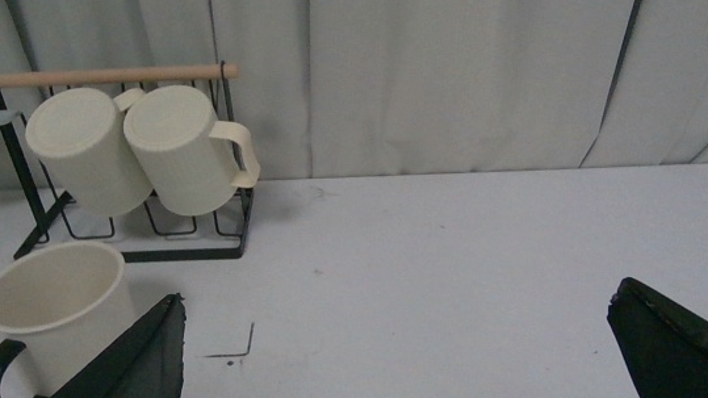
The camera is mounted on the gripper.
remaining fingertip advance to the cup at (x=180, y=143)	0.30m
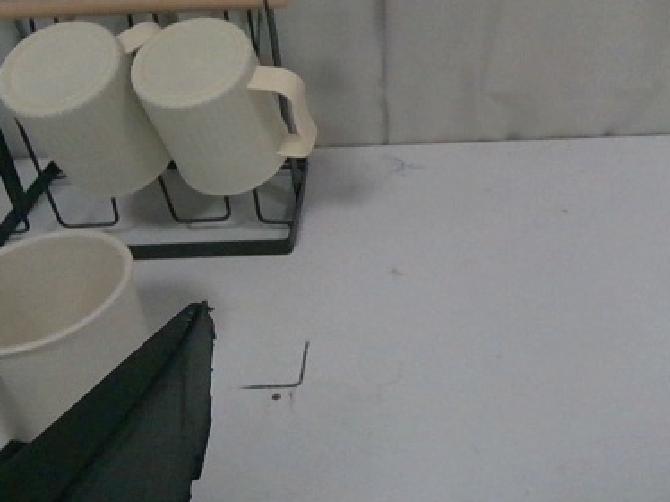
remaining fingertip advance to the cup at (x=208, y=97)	0.30m
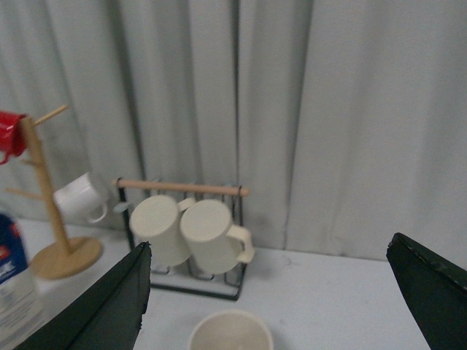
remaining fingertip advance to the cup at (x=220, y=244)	0.23m
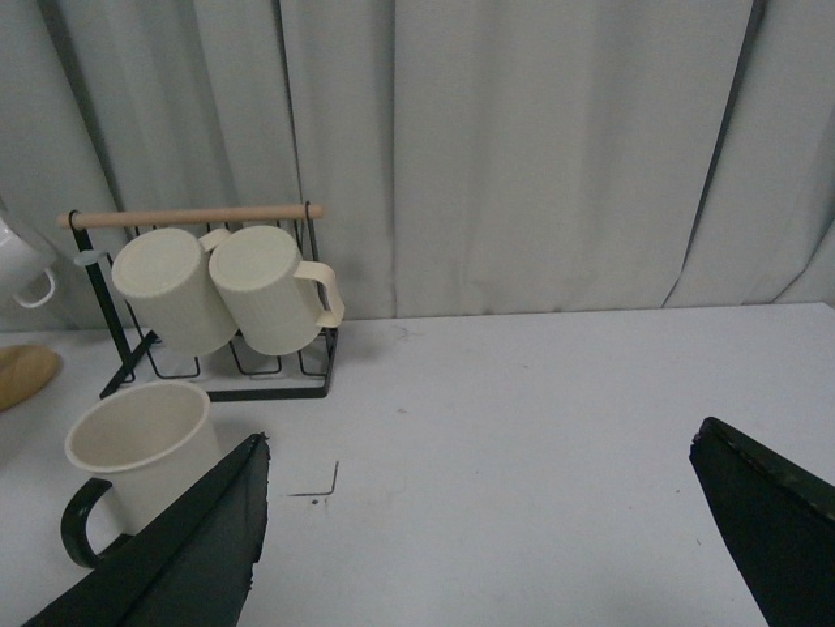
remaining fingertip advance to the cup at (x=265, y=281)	0.30m
